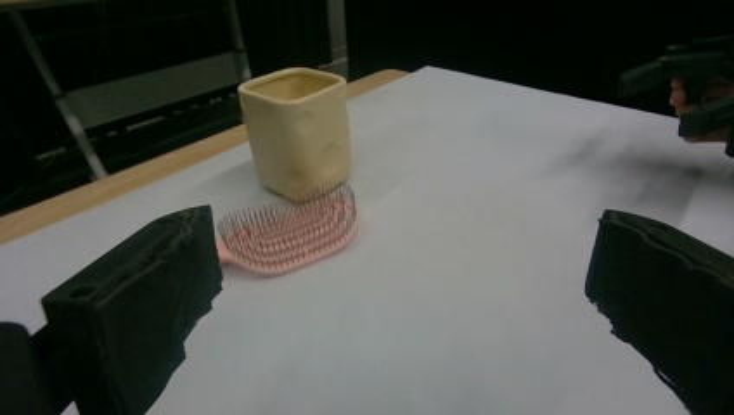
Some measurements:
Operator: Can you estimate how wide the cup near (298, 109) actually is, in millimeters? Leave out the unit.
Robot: 97
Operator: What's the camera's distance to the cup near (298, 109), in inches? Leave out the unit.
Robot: 12.5
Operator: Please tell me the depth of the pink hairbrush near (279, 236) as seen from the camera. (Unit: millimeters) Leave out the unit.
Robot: 327
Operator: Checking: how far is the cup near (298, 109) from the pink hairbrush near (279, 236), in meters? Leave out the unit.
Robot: 0.110
